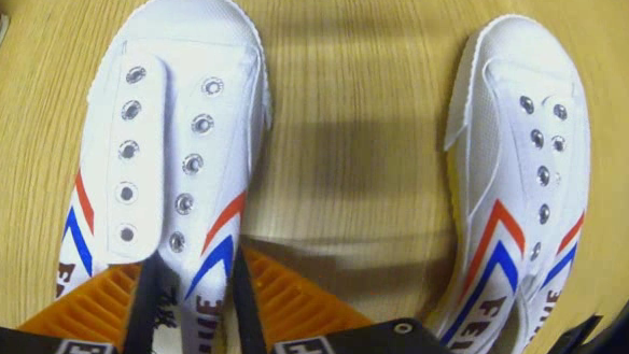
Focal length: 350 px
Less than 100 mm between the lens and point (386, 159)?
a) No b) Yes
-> a
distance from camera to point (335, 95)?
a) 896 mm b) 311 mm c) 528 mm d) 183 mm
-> d
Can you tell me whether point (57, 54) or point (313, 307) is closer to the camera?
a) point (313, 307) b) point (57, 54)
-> a
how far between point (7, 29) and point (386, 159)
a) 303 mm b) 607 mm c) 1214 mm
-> a
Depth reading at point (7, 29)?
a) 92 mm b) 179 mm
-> b
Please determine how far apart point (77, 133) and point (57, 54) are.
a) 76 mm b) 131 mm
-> a
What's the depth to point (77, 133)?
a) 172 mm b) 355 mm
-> a
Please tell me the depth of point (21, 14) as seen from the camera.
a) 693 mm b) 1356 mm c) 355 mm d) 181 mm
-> d
